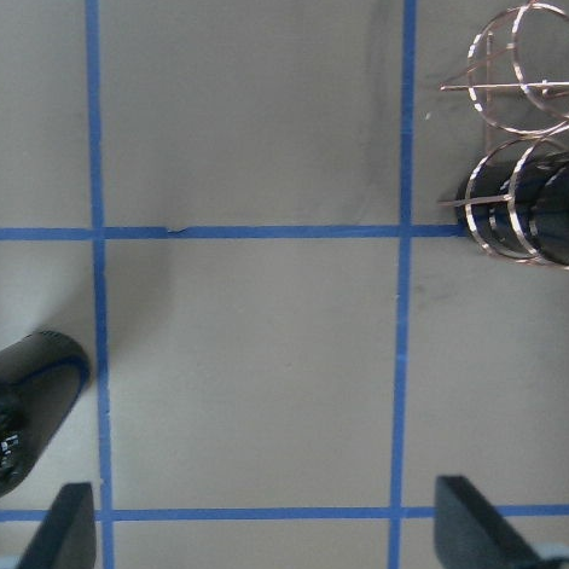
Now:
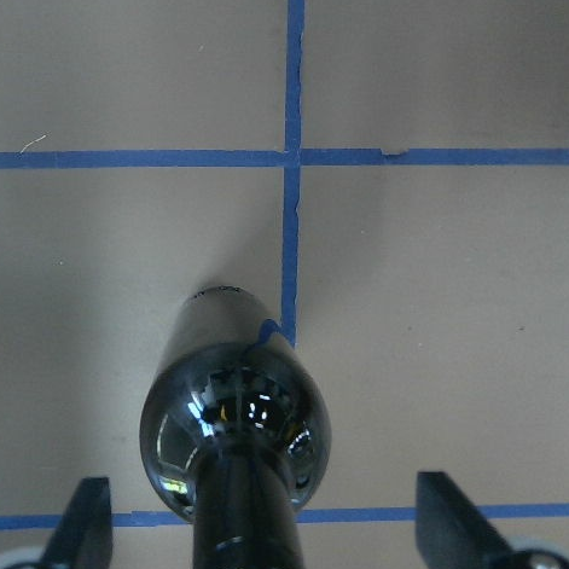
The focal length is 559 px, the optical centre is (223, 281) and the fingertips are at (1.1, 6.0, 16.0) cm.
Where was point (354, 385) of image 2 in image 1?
[157, 408]
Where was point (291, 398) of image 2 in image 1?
[7, 416]
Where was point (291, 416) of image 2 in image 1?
[3, 427]
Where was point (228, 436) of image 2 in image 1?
out of view
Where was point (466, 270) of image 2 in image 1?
[239, 318]
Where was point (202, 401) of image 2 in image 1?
out of view
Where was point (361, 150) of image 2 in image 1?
[150, 228]
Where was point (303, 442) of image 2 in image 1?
[11, 442]
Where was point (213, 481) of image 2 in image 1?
out of view
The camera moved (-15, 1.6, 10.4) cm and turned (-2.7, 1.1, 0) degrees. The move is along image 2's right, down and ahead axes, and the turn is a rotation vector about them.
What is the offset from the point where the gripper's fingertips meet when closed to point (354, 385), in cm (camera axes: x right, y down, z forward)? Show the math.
Match in image 1: (157, 408)
Lens distortion: small
Without the rotation = (157, 408) rotated by (2.7, -1.1, 0) degrees = (147, 381)
Disparity in x = 147 - 354 = -207 px
Pixels from centre = 147 - 223 = -76 px
Depth = (focal length · move right - pixels from centre · move ahead) / disparity = (559 · (-15) - (-76) · 10.4) / (-207) = (-8385 - (-790.4)) / (-207) = -7594.6 / (-207) = 36.7 cm
Right of the camera = (x - centre x) · depth / focal length = (354 - 223) · 36.7 / 559 = 8.6 cm
Down from the camera = (y - centre y) · depth / focal length = (385 - 281) · 36.7 / 559 = 6.8 cm
Offset = (right, down, depth) - fingertips = (8.6, 6.8, 36.7) - (1.1, 6.0, 16.0) = (7.5, 0.8, 20.7) cm
Between the fingers? no
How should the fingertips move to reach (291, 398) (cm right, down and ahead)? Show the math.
Match in image 1: (7, 416)
Lens distortion: small
Without the rotation = (7, 416) rotated by (2.7, -1.1, 0) degrees = (-3, 389)
Disparity in x = -3 - 291 = -294 px
Pixels from centre = -3 - 223 = -226 px
Depth = (focal length · move right - pixels from centre · move ahead) / disparity = (559 · (-15) - (-226) · 10.4) / (-294) = (-8385 - (-2350.4)) / (-294) = -6034.6 / (-294) = 20.5 cm
Right of the camera = (x - centre x) · depth / focal length = (291 - 223) · 20.5 / 559 = 2.5 cm
Down from the camera = (y - centre y) · depth / focal length = (398 - 281) · 20.5 / 559 = 4.3 cm
Offset = (right, down, depth) - fingertips = (2.5, 4.3, 20.5) - (1.1, 6.0, 16.0) = (1.4, -1.7, 4.5) cm
Between the fingers? no
